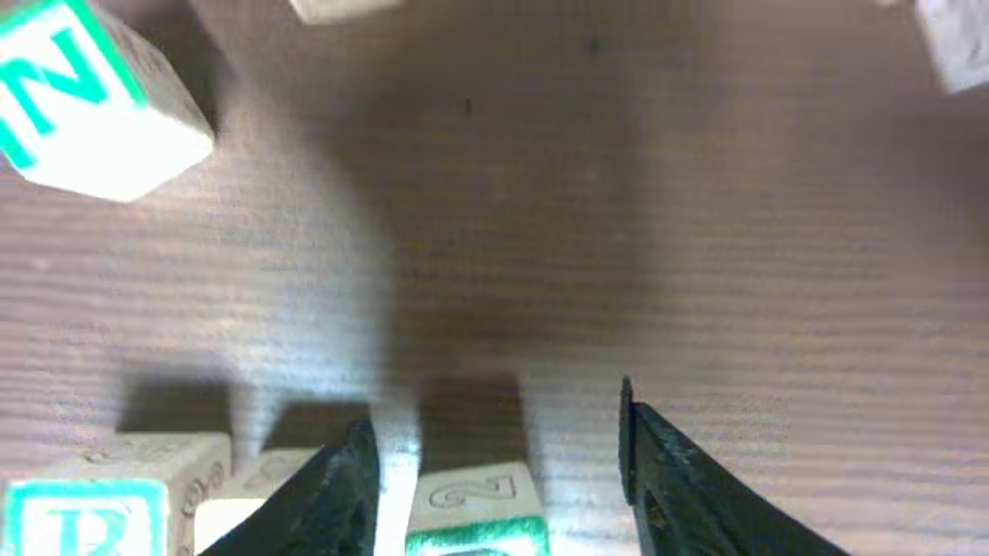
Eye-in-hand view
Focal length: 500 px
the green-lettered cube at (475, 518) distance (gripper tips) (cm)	2.4
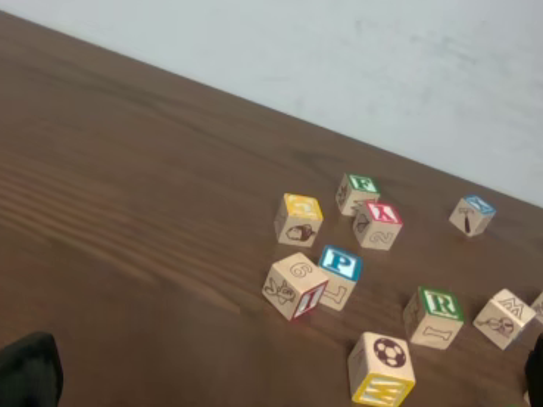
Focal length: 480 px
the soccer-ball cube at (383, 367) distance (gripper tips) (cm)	20.3
